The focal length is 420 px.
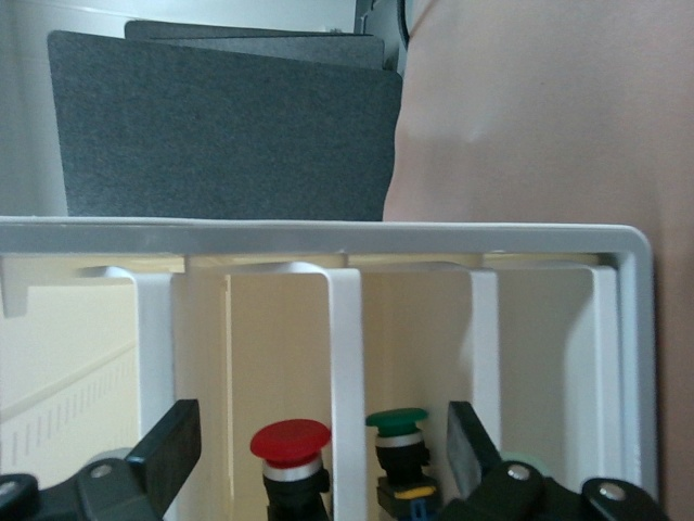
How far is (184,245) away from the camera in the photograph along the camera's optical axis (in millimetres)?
151

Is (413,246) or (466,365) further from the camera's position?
(466,365)

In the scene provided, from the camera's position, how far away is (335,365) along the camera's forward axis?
164 mm

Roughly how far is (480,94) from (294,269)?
0.284m

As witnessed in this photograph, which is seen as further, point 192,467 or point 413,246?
point 413,246

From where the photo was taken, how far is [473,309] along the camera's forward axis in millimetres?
187

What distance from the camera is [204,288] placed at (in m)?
0.207

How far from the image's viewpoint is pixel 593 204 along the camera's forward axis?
0.240 m

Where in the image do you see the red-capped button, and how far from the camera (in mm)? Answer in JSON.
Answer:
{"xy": [290, 445], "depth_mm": 206}

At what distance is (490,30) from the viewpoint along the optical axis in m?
0.348

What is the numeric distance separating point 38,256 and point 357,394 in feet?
0.411

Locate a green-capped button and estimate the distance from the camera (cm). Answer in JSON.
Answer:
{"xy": [397, 424], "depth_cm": 24.2}

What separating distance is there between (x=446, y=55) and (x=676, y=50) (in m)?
0.268

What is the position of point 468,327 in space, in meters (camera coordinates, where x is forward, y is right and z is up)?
(0.190, 0.054, -0.028)

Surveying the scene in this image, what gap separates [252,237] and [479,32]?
324 mm

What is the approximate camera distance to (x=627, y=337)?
0.200 metres

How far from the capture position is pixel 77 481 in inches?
3.95

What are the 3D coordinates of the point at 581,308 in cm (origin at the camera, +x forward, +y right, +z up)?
(21.3, 11.8, -2.2)

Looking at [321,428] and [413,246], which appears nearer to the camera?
[413,246]
